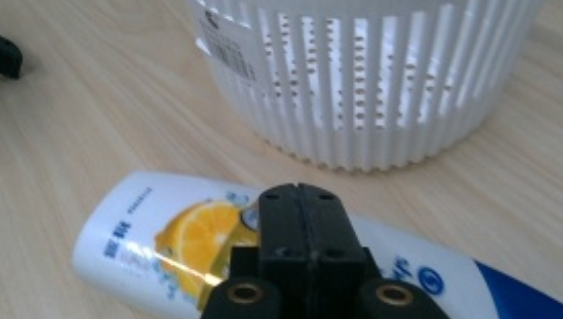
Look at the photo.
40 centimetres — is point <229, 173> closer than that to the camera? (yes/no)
yes
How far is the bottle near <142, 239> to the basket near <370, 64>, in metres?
about 0.098 metres
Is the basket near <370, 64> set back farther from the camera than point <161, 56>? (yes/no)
no
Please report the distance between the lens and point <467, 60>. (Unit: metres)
about 0.158 metres
